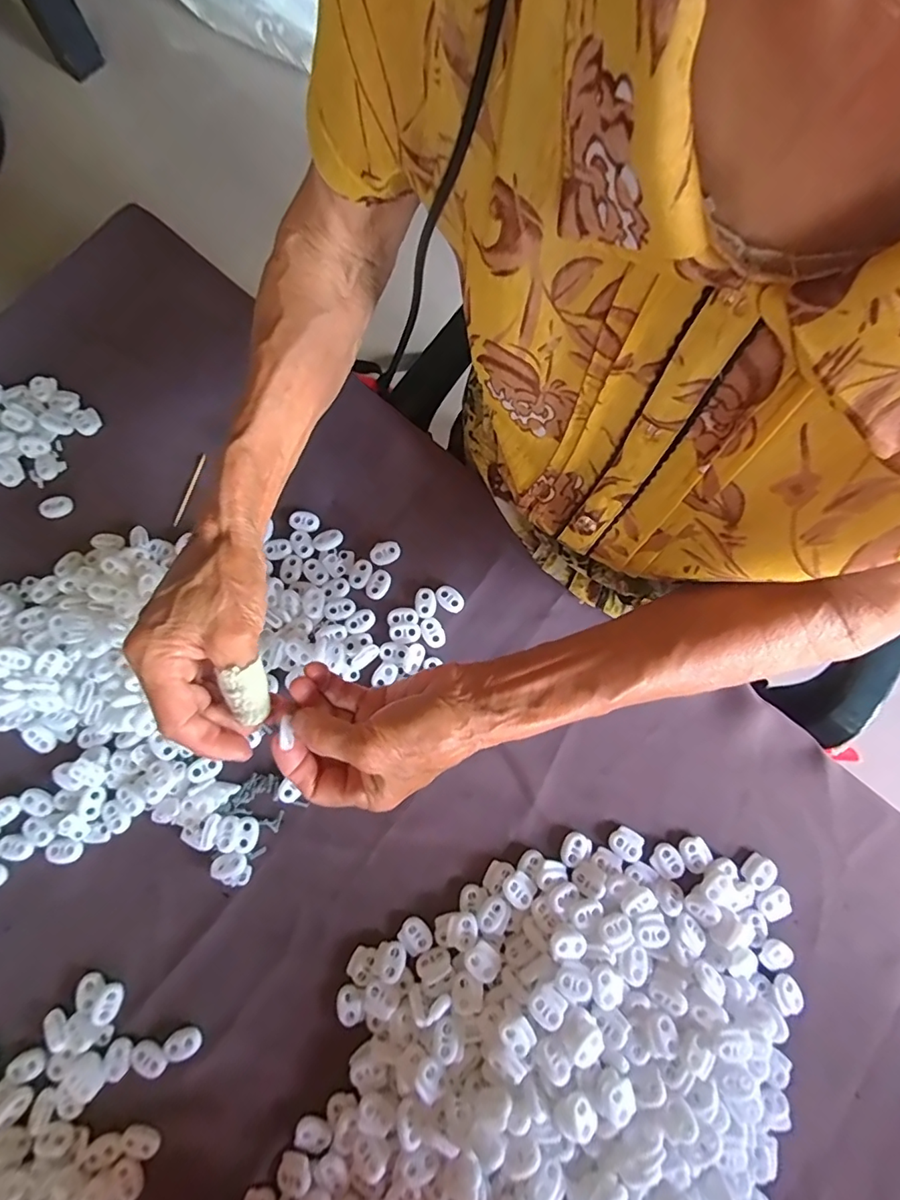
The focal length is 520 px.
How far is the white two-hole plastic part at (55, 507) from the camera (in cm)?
40.0
